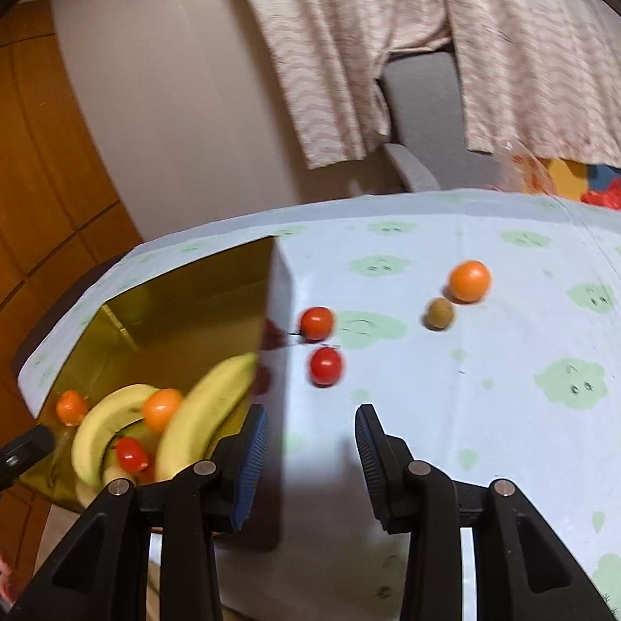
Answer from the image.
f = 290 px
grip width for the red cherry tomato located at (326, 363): 23mm
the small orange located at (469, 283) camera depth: 218mm
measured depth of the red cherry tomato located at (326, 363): 201mm
